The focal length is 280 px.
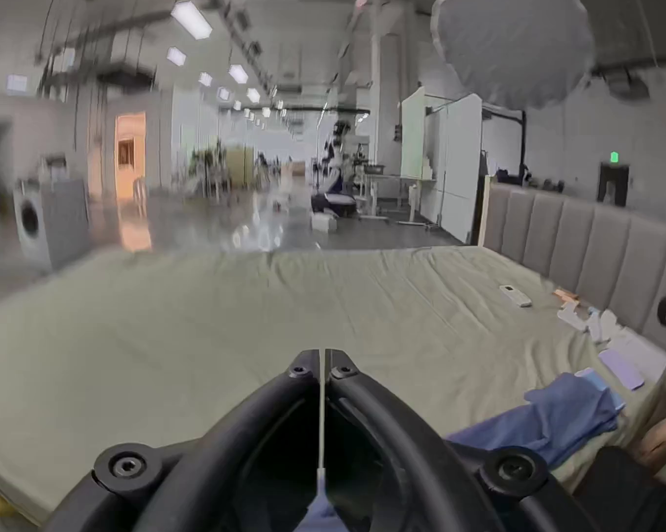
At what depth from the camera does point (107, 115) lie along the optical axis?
4943mm

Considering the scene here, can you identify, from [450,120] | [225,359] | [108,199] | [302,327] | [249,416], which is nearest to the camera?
[249,416]

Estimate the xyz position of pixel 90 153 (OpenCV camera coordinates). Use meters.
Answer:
(-6.080, -2.597, 4.802)

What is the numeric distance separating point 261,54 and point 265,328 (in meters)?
8.599

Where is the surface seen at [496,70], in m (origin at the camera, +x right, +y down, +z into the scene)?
(0.862, -0.968, 1.030)

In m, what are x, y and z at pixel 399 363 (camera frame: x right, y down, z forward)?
(0.136, 0.203, 0.549)

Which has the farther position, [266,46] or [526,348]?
[266,46]

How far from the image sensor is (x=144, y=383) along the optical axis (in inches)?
16.27

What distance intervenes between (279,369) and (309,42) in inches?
330.74

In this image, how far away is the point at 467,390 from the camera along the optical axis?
469 mm

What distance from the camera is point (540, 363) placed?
20.00 inches

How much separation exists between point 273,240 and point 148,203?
398.2cm

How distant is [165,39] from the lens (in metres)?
4.666

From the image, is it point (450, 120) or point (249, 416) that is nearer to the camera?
point (249, 416)

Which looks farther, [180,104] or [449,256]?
[180,104]

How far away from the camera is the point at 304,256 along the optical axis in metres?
1.144

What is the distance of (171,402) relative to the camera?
1.284ft

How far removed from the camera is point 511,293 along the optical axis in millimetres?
834

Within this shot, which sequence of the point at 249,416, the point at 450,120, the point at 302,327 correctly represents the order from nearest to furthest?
the point at 249,416 → the point at 302,327 → the point at 450,120

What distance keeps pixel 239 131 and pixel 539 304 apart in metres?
7.694

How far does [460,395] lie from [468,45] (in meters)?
1.500

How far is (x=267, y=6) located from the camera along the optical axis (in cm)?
470.0

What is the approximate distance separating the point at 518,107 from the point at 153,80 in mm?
7750
